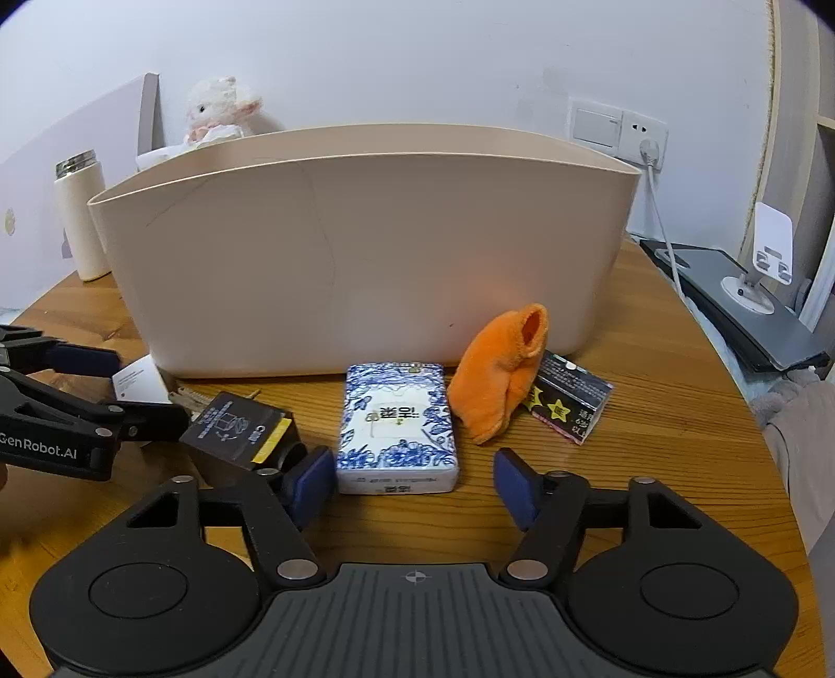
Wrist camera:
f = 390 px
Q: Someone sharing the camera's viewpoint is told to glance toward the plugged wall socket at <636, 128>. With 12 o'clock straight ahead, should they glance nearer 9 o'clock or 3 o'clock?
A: 3 o'clock
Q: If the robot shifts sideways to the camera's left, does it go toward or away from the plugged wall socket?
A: away from
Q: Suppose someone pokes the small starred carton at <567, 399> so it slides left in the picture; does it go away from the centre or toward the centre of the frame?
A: toward the centre
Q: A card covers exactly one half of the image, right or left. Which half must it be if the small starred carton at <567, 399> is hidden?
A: right
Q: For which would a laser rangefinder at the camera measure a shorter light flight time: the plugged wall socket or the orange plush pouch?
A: the orange plush pouch
